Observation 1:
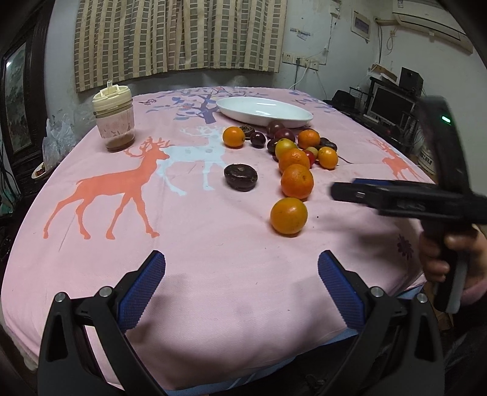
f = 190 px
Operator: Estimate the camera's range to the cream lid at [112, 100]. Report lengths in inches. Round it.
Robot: 9
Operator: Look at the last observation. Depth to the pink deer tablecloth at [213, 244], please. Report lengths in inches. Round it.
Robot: 7
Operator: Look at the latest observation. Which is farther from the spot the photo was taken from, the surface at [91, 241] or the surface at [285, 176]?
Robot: surface at [285, 176]
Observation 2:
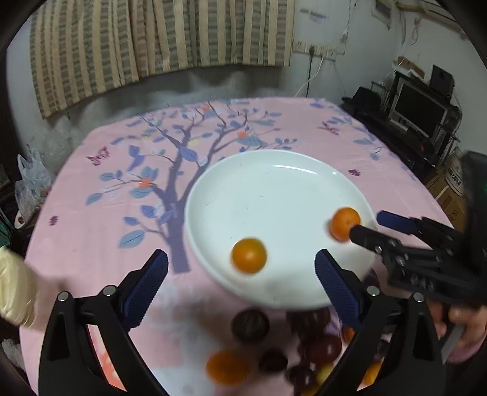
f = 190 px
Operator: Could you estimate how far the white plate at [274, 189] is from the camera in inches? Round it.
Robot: 11
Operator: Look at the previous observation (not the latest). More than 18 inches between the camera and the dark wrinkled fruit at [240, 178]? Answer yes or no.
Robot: no
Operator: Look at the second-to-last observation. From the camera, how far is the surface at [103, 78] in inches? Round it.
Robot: 30
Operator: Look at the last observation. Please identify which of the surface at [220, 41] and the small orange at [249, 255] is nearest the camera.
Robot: small orange at [249, 255]
